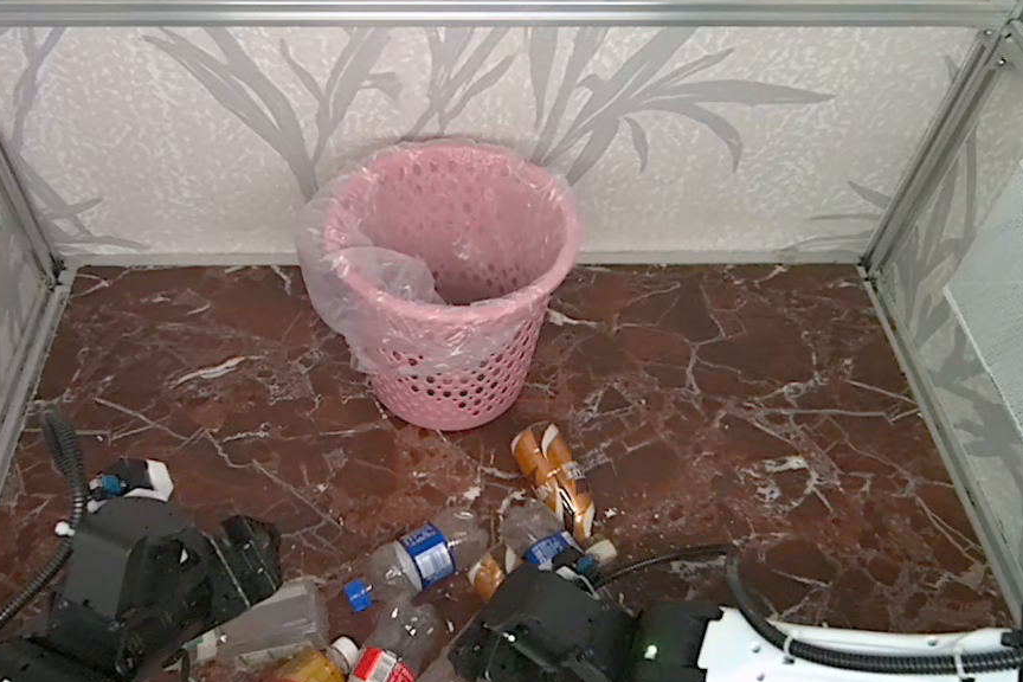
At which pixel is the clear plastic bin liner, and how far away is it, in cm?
(412, 250), 108.7 cm
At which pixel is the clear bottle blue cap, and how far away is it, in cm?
(430, 554), 89.4 cm
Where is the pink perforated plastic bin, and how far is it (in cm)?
(443, 259), 111.0 cm
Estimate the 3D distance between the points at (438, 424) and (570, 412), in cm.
16.6
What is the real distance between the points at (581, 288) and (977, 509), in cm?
55.0
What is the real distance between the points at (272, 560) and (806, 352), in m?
0.787
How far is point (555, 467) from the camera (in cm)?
96.6
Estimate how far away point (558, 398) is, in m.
1.097
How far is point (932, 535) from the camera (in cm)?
97.2
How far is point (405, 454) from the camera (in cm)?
104.1
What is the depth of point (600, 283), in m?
1.227
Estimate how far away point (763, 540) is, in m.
0.966
